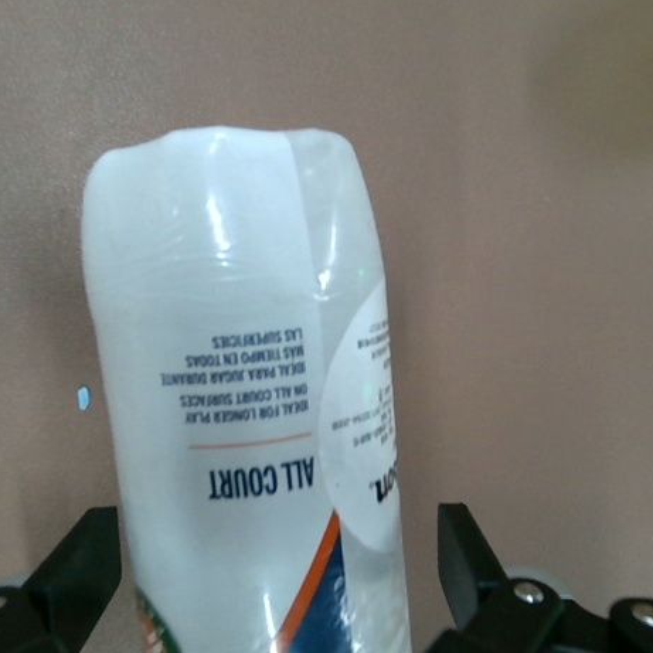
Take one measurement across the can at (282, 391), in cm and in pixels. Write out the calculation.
Actual size ≈ 6.4 cm
Edges: (108, 404), (391, 384)
Apparent size = √((391 − 108)² + (404 − 384)²) = 284 px
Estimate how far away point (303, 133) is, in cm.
12.3
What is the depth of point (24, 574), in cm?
16.9
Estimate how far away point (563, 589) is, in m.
0.217
